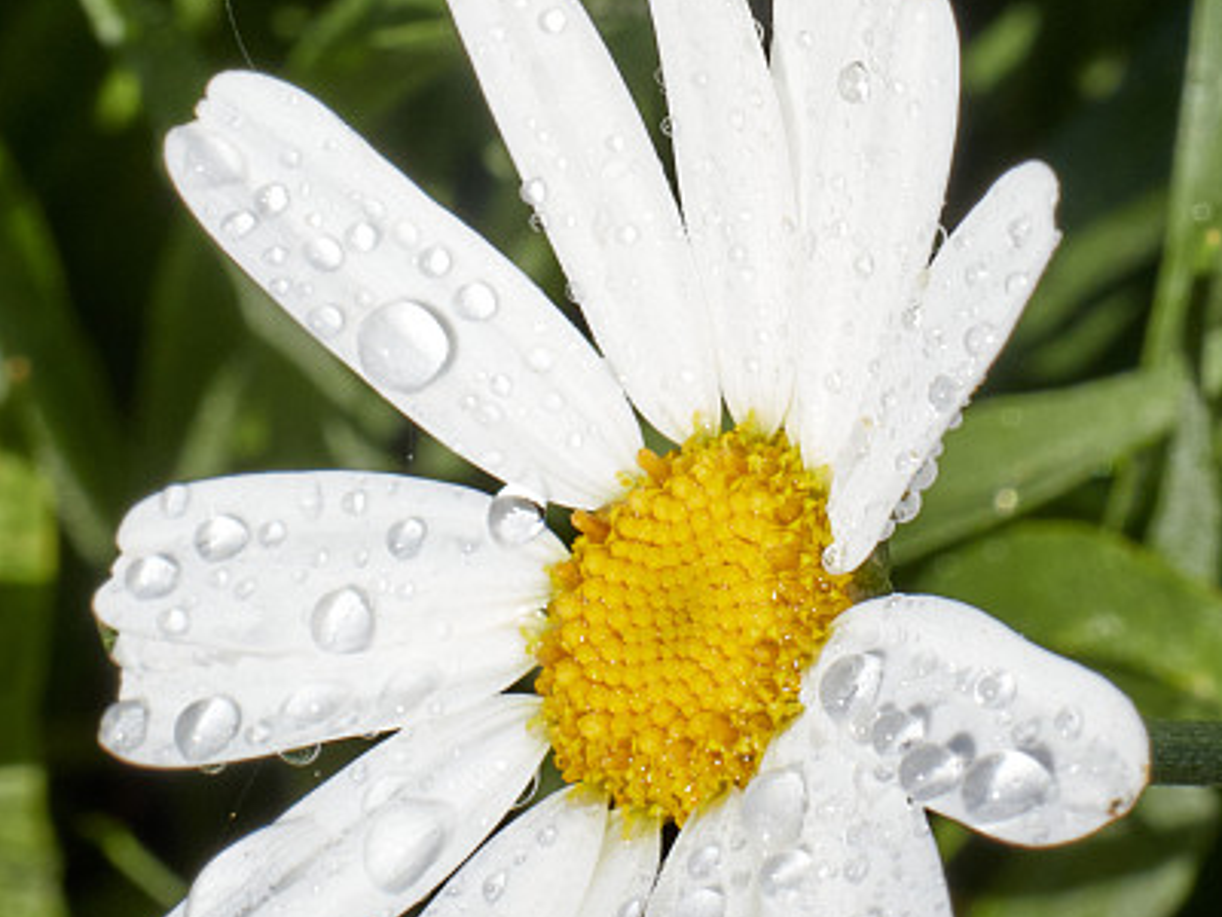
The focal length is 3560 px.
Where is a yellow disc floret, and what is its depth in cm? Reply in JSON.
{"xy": [688, 622], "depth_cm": 16.9}
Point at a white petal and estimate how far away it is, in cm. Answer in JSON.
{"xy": [719, 126], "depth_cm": 17.0}
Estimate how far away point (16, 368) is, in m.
0.213
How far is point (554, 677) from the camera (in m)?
0.174
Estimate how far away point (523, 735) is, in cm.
17.5
